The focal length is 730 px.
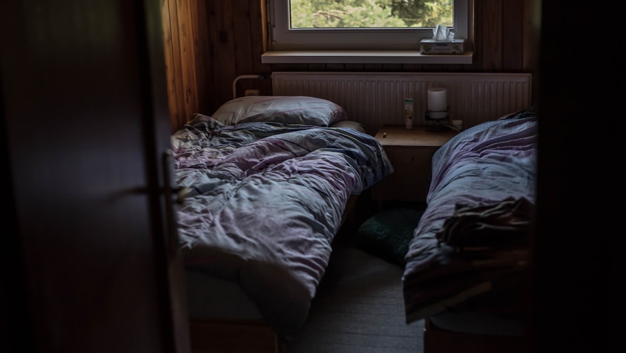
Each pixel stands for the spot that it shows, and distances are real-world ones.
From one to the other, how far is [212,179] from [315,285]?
875 mm

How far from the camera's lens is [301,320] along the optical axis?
2.21 m

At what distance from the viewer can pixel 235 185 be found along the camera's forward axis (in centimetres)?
299

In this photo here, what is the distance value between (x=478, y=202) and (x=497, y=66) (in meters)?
1.65

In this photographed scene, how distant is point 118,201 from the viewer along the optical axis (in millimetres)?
1286

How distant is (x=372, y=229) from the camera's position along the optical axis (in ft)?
11.3

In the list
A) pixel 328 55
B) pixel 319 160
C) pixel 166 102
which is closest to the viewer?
pixel 166 102

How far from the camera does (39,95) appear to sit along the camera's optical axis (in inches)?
42.5

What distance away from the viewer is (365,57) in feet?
13.4

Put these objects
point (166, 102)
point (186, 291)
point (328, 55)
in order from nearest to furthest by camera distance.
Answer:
point (166, 102) < point (186, 291) < point (328, 55)

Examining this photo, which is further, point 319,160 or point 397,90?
point 397,90

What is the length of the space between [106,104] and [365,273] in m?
2.13

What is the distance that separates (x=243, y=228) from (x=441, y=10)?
221cm

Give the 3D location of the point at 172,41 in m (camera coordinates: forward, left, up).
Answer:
(3.91, 0.75, 0.72)

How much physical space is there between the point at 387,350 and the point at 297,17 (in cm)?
239

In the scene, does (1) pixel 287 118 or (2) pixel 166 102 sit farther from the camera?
(1) pixel 287 118

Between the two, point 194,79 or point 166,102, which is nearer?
point 166,102

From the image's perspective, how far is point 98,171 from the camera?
1233 millimetres

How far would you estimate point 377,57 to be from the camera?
4.07 m

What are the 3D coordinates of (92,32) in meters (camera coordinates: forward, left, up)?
(1.20, 0.36, 0.23)

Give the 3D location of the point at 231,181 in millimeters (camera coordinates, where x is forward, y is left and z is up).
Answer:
(3029, 337, -21)

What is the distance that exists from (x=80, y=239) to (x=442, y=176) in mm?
2332

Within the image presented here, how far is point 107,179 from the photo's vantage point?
126 centimetres
